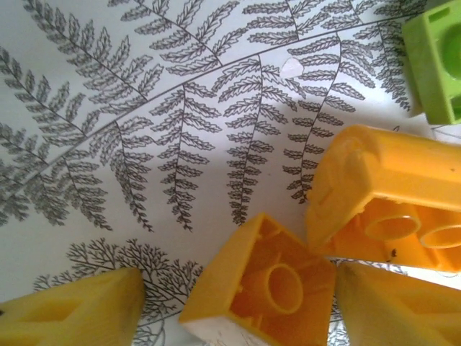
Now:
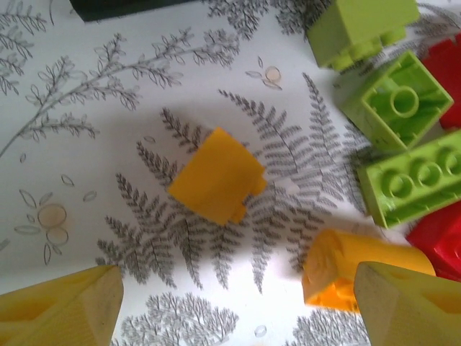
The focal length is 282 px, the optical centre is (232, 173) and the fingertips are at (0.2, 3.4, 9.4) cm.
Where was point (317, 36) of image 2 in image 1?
out of view
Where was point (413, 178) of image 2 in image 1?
out of view
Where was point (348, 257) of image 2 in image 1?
[386, 162]
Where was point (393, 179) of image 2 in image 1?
out of view
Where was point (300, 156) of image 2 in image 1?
[303, 12]
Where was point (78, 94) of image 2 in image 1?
out of view
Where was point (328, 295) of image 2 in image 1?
[347, 236]
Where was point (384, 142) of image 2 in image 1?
out of view
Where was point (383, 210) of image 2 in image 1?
[451, 93]
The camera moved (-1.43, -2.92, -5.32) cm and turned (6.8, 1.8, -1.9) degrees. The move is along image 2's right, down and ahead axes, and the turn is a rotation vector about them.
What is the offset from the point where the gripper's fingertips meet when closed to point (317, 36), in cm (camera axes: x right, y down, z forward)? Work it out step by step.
In image 1: out of view, so can't triangulate
Depth ≈ 13.0 cm
Right of the camera = (x - centre x) × depth / focal length = (317 - 232) × 13.0 / 282 = 3.9 cm
Down from the camera = (y - centre y) × depth / focal length = (36 - 173) × 13.0 / 282 = -6.3 cm
Offset = (right, down, depth) - fingertips = (3.9, -6.3, 13.0) - (0.2, 3.4, 9.4) = (3.7, -9.7, 3.6) cm
Between the fingers? no
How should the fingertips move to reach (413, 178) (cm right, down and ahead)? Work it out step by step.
In image 1: out of view, so can't triangulate
Depth ≈ 13.8 cm
Right of the camera = (x - centre x) × depth / focal length = (413 - 232) × 13.8 / 282 = 8.9 cm
Down from the camera = (y - centre y) × depth / focal length = (178 - 173) × 13.8 / 282 = 0.2 cm
Offset = (right, down, depth) - fingertips = (8.9, 0.2, 13.8) - (0.2, 3.4, 9.4) = (8.7, -3.2, 4.4) cm
Between the fingers? no
